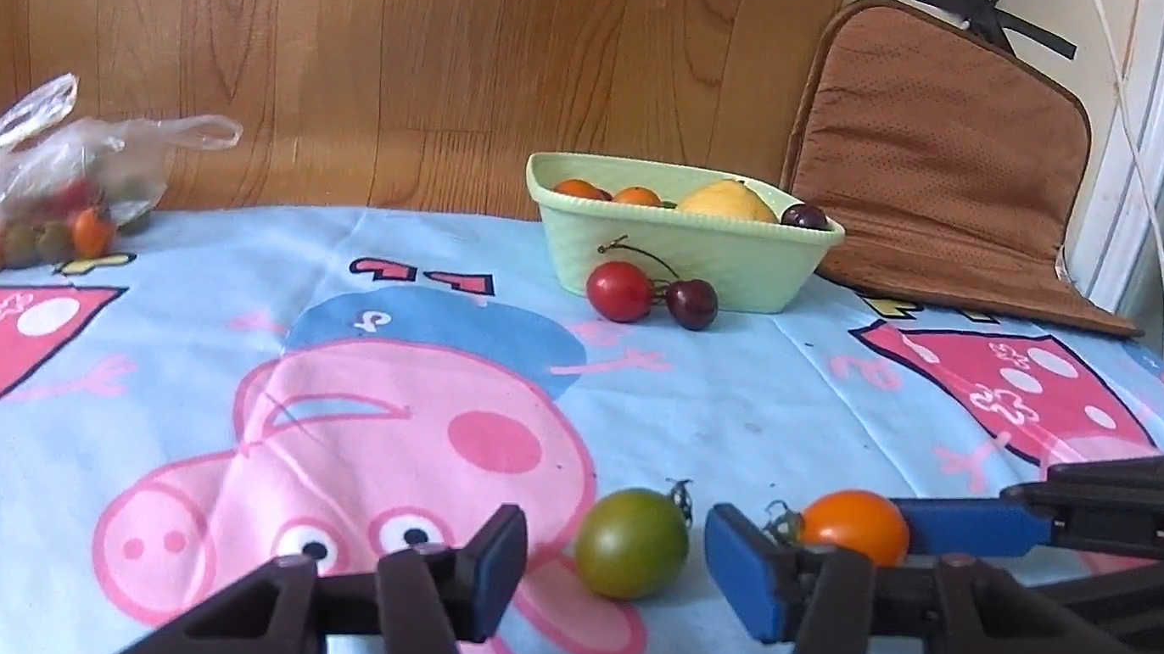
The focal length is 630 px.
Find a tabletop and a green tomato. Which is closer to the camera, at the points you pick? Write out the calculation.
Tabletop: pixel (736, 399), depth ≈ 25.1 cm
Green tomato: pixel (632, 543), depth ≈ 14.5 cm
Compare the depths: 14.5 < 25.1
Answer: green tomato
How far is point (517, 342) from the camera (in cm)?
26.5
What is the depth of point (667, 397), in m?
0.24
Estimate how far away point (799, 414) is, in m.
0.25
